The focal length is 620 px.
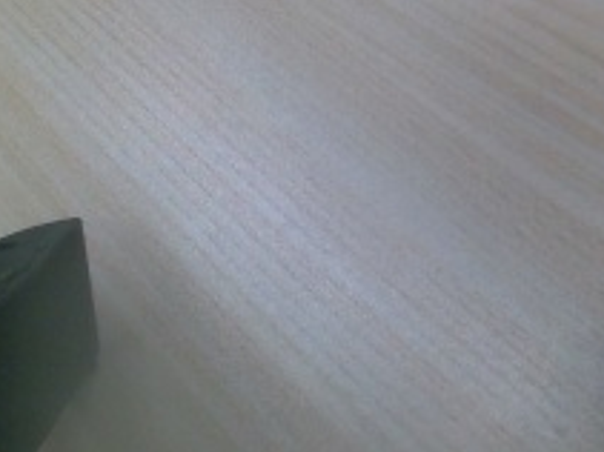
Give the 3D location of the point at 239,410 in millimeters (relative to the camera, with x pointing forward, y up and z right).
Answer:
(96, -28, -9)

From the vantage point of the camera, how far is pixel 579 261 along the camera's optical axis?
10.3 cm

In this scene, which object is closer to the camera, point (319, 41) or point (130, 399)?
point (130, 399)

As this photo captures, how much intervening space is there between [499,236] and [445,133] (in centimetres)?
2.2

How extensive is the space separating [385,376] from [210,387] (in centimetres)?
2.7

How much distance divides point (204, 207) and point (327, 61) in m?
0.037

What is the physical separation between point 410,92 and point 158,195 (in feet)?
0.164

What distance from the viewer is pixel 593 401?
0.312 ft

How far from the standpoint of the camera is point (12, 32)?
12.4 centimetres

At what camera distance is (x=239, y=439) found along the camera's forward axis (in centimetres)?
9.5

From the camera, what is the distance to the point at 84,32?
0.404ft

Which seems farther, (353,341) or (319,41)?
(319,41)

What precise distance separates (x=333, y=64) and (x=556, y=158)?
0.045 metres

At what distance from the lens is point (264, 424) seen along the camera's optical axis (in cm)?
9.5

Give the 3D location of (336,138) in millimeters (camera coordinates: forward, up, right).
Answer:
(113, 16, 6)

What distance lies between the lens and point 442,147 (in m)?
0.111

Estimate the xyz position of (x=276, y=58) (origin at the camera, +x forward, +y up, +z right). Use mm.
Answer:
(120, 32, -5)

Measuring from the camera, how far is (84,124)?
0.378 feet

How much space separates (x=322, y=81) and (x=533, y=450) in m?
0.073

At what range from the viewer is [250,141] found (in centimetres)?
11.3
